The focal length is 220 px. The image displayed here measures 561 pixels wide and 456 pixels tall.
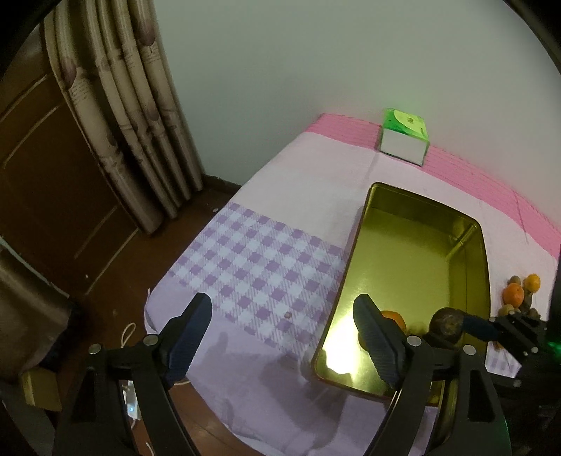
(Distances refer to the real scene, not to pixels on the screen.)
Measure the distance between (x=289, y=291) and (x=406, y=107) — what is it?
1.562ft

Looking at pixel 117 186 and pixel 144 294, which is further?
pixel 144 294

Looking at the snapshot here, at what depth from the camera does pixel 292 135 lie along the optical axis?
2.038 ft

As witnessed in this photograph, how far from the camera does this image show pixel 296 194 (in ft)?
1.03

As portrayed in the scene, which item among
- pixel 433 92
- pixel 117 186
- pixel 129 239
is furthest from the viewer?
pixel 129 239

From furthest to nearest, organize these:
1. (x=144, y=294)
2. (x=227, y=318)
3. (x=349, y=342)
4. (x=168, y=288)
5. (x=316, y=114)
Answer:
1. (x=144, y=294)
2. (x=316, y=114)
3. (x=168, y=288)
4. (x=227, y=318)
5. (x=349, y=342)

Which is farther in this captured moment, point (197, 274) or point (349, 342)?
point (197, 274)

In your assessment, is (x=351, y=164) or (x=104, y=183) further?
(x=104, y=183)

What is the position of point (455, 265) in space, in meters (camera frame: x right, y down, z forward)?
(0.238, 0.037, 0.221)

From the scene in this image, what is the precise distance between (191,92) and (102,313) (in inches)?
42.61

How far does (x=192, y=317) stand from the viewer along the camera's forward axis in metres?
0.09

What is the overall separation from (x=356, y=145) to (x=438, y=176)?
0.595ft

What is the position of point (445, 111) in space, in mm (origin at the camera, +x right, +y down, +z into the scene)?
(368, -283, 314)

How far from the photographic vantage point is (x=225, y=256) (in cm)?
26.0

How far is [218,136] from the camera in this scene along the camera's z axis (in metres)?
0.80

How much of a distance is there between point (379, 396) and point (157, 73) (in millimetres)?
1052

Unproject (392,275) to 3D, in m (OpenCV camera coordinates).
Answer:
(0.130, 0.044, 0.226)

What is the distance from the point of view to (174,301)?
8.93 inches

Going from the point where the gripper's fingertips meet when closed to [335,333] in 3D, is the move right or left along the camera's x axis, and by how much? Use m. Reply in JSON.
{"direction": "right", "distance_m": 0.054}

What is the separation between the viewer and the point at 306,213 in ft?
0.95

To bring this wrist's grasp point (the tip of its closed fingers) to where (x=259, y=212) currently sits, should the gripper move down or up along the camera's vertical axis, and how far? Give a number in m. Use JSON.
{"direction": "up", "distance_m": 0.069}

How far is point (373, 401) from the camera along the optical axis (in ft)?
0.49

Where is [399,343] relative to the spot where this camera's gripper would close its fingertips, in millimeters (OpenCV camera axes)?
(46, 7, -63)

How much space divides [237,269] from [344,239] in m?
0.14

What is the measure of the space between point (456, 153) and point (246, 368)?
23.45 inches

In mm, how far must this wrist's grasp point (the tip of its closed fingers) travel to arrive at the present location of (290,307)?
95

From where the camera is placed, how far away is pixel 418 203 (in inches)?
9.48
